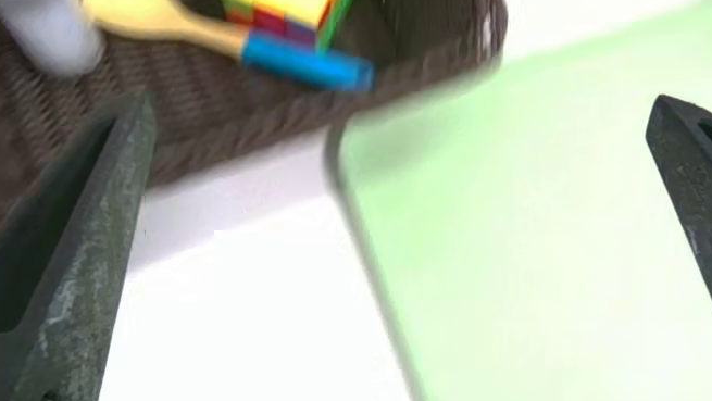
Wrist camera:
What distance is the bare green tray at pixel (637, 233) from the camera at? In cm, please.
~40.0 centimetres

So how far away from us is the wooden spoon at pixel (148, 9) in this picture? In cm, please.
~41.3 centimetres

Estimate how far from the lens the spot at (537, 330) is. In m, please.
~0.387 metres

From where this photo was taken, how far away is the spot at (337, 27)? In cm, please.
~42.3 centimetres

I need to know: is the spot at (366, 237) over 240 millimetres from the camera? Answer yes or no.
yes

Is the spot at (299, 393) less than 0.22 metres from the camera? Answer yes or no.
no

